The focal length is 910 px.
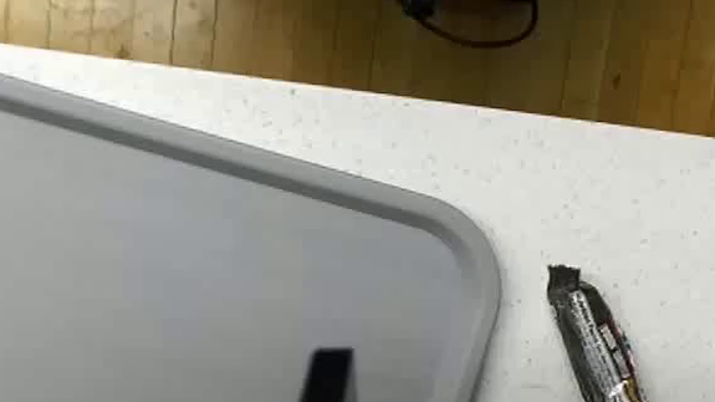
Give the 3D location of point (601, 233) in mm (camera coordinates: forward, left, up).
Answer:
(526, -144, -19)

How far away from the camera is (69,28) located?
1376 mm

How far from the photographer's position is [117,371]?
53.4 centimetres

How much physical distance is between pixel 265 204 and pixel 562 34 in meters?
0.939

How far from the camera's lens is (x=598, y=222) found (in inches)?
20.68

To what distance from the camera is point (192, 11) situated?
137.1cm

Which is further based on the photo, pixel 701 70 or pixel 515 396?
pixel 701 70

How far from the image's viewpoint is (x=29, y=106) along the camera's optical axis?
512 millimetres

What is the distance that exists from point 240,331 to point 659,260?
25.1 centimetres

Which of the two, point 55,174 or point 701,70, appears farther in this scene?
point 701,70

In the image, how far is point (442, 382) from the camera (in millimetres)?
528

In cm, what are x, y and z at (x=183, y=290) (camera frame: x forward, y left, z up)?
(52.9, 9.9, -5.2)

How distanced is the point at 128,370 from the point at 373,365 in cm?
14.2

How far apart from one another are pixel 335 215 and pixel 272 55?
2.902 ft

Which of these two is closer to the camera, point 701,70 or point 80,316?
point 80,316

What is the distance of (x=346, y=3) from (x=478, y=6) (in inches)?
7.63

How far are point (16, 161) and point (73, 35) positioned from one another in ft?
2.974

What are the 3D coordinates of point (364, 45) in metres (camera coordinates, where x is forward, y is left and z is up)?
(1.368, -0.013, 0.227)

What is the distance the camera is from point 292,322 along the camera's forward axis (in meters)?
0.530

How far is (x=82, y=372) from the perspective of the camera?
21.02 inches

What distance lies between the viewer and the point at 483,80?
136.6 centimetres
